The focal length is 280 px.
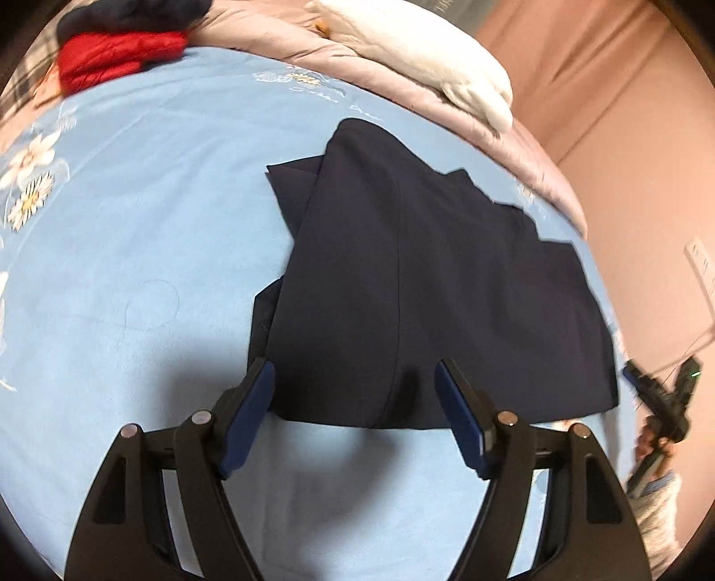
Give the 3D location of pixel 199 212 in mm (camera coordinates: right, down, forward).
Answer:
(-111, -58, 166)

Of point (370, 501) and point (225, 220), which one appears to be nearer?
point (370, 501)

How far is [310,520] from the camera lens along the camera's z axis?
0.103 m

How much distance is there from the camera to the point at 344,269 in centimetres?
15.8

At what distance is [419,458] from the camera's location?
0.461 feet

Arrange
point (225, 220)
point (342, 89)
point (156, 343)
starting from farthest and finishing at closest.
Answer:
point (342, 89) → point (225, 220) → point (156, 343)

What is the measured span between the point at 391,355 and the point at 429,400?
0.035m

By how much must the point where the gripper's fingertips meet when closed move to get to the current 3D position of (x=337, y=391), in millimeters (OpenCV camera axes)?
(-9, 14, 1)

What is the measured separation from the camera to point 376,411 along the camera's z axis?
5.21 inches

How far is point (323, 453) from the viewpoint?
12.4 cm

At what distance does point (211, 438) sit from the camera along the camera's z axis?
6.3cm

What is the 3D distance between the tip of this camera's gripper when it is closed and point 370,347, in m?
0.017

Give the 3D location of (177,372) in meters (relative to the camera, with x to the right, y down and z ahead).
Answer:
(-0.093, 0.041, 0.117)

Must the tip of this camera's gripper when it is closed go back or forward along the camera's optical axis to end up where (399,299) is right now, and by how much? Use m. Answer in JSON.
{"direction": "forward", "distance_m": 0.034}

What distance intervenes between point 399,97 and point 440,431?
0.589 m

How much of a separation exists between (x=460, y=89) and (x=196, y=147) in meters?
0.536

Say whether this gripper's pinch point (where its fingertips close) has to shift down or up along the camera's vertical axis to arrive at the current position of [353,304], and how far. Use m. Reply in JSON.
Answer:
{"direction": "up", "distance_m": 0.029}

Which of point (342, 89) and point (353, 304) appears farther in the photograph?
point (342, 89)

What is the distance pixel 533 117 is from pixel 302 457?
1559mm

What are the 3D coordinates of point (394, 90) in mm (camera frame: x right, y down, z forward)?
(81, -422, 450)

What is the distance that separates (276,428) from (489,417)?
0.100 metres

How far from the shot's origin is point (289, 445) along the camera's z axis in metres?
0.121

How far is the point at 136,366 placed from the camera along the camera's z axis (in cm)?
10.6

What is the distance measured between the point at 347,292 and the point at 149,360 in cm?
11.8

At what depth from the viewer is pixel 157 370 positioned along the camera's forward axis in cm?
11.2

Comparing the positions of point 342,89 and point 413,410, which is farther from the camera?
point 342,89

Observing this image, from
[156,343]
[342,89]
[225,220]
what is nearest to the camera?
[156,343]
